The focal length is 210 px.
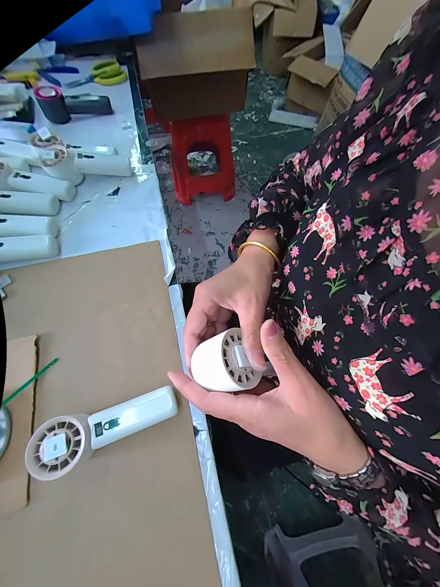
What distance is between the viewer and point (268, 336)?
0.178 meters

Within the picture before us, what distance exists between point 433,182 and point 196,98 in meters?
0.978

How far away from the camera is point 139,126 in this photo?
541 mm

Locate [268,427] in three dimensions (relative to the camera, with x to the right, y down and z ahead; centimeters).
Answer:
(4.1, 11.2, 17.9)

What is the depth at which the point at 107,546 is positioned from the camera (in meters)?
0.240

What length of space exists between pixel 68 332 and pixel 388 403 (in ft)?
1.308

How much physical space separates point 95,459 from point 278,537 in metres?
0.883

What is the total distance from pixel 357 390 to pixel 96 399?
0.315m

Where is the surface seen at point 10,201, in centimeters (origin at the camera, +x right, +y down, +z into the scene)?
(-38.4, -16.9, 39.4)

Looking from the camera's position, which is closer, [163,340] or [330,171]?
[330,171]

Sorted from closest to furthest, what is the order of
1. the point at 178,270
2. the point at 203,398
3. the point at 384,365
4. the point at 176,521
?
the point at 384,365 < the point at 203,398 < the point at 176,521 < the point at 178,270

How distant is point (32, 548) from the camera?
23.9 centimetres

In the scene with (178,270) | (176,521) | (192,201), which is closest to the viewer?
(176,521)

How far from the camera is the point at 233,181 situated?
140.4 centimetres

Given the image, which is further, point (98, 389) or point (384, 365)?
point (98, 389)

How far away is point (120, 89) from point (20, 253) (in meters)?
0.568

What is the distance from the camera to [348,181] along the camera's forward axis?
0.637 feet

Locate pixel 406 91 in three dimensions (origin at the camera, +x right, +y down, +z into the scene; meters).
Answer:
(0.147, -0.158, 0.168)

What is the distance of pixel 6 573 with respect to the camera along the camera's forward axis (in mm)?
231

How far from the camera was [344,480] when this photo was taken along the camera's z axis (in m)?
0.176

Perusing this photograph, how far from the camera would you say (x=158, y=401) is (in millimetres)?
271

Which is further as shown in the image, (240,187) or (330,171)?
(240,187)

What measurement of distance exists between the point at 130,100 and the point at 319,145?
582 mm
